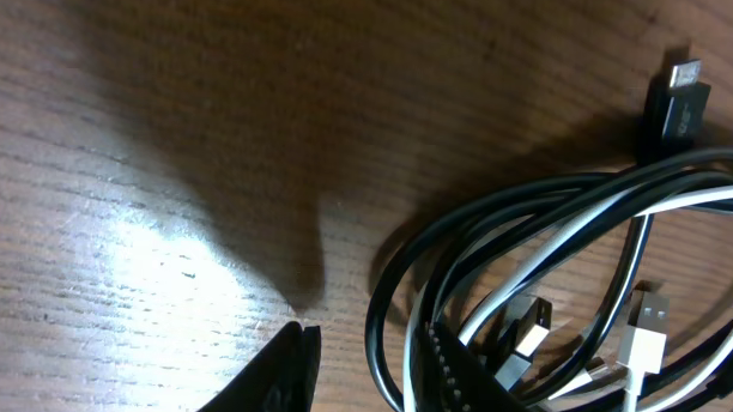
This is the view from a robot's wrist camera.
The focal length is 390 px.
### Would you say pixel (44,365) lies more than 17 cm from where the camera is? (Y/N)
N

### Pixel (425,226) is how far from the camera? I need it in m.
0.097 m

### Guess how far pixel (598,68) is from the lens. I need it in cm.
8.8 cm

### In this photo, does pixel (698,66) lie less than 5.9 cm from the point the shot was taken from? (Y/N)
N

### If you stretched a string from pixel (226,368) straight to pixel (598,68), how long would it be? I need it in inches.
4.8 in

